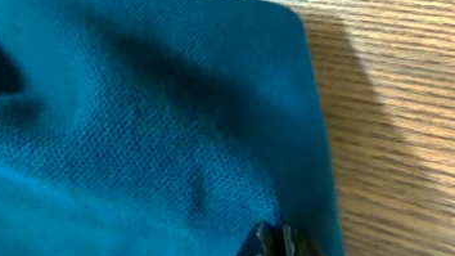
Prompt: Going 1 cm along the direction the fingers point: short of the blue fabric near 103,128 still? Return a boolean.
Response: true

Prompt: Relative to the gripper's current aim, how far over and up or down is the blue fabric near 103,128? I need it in cm. Number only. Count right and up as positive.
Response: -4.9, 1.5

